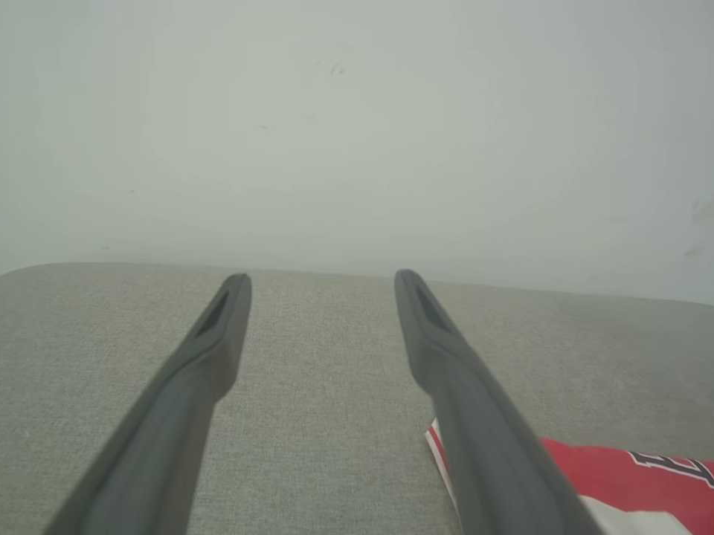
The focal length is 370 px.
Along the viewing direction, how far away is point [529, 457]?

2 in.

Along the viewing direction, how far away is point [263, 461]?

10 in.

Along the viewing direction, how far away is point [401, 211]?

25 in.

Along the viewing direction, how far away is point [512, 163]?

24 in.

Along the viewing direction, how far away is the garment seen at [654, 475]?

10 in.

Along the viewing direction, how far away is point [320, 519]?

9 in.

